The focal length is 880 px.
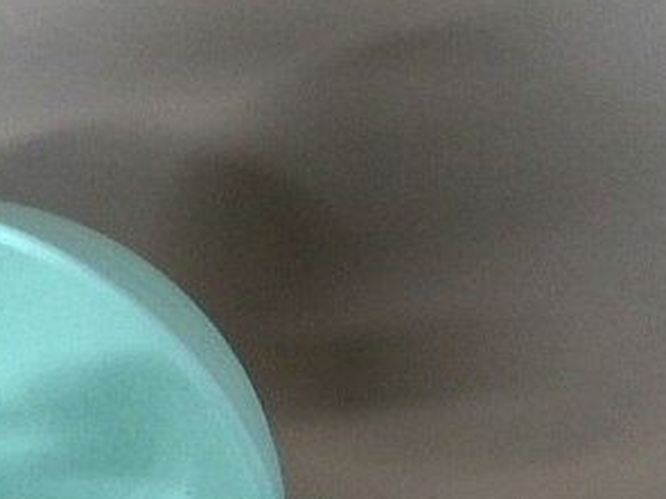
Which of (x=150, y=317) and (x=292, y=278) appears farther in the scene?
(x=292, y=278)

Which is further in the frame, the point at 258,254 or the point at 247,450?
the point at 258,254

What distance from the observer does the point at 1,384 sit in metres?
0.195

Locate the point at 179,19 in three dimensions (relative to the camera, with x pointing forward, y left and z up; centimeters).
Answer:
(23.0, 4.1, 6.1)

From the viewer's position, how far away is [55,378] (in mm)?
196

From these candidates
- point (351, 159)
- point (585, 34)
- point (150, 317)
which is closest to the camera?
point (150, 317)

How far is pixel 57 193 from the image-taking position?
25.6 centimetres

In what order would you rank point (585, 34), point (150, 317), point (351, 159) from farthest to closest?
1. point (351, 159)
2. point (585, 34)
3. point (150, 317)

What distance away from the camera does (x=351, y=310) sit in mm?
259

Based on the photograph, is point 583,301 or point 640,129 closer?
point 640,129

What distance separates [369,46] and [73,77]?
0.082m

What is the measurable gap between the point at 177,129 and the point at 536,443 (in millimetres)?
144

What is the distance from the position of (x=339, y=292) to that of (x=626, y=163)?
8.8cm

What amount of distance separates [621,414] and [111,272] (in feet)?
0.589

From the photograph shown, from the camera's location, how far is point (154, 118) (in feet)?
0.794

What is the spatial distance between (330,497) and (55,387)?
0.395 ft

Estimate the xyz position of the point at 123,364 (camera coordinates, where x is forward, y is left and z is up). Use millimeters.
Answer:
(194, 46, -25)

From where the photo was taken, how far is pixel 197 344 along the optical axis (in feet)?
0.468

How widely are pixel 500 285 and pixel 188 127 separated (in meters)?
0.099

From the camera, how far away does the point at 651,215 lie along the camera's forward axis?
237 millimetres

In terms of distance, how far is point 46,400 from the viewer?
0.198m

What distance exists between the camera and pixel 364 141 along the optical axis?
0.238 m

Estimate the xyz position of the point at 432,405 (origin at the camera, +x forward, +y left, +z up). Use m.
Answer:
(0.269, -0.030, -0.048)
